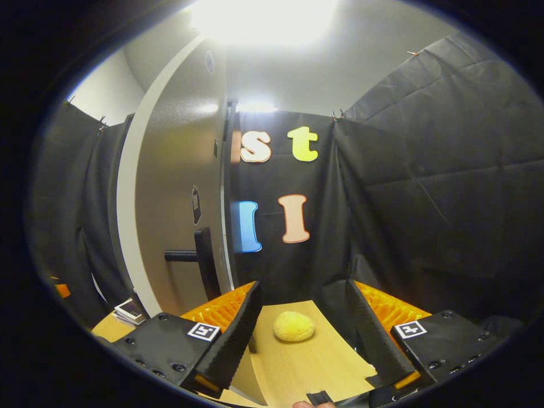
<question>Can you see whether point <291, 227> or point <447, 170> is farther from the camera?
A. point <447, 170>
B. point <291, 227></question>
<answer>B</answer>
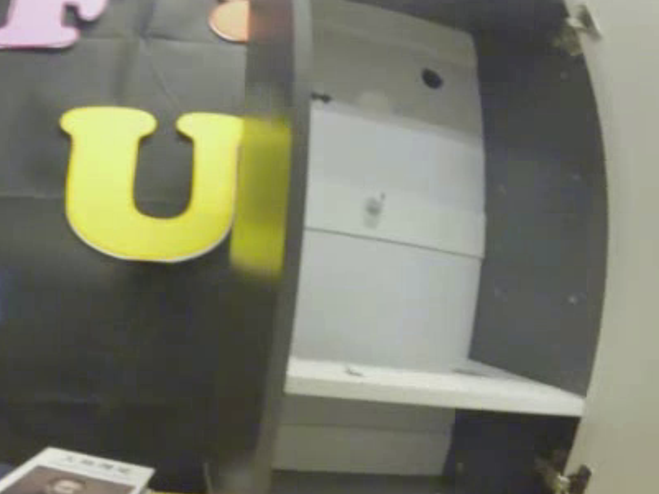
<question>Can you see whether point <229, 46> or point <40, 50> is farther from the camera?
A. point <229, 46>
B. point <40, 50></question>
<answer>A</answer>
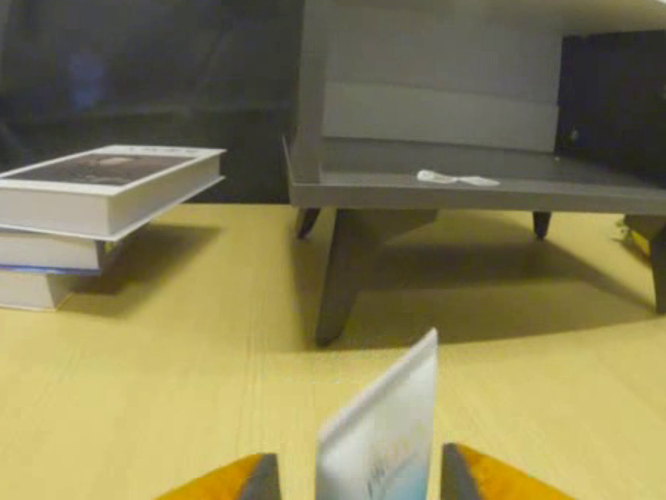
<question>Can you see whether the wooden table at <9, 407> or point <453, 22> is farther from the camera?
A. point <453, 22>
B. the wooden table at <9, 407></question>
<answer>A</answer>
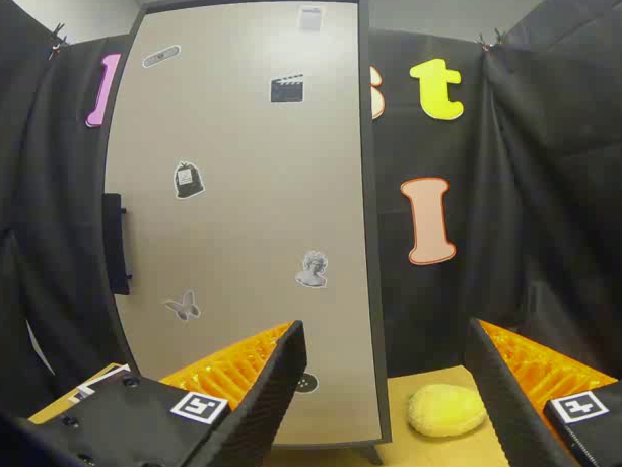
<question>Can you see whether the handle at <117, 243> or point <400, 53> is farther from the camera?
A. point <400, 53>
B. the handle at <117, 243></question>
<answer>A</answer>
